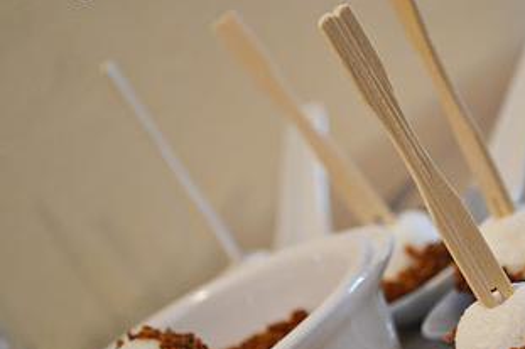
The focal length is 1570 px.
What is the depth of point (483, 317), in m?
0.34
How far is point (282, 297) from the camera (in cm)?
44.1
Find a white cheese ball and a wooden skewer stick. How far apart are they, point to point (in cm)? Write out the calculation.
White cheese ball: pixel (515, 324), depth ≈ 33.2 cm
Wooden skewer stick: pixel (417, 157), depth ≈ 33.3 cm
Offset in the image plane ≈ 4.1 cm
Depth offset = 33.3 − 33.2 = 0.1 cm
Straight-line distance = √(offset in the image plane² + depth offset²) = √(4.1² + 0.1²) = 4.1 cm
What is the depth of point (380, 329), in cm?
38.0
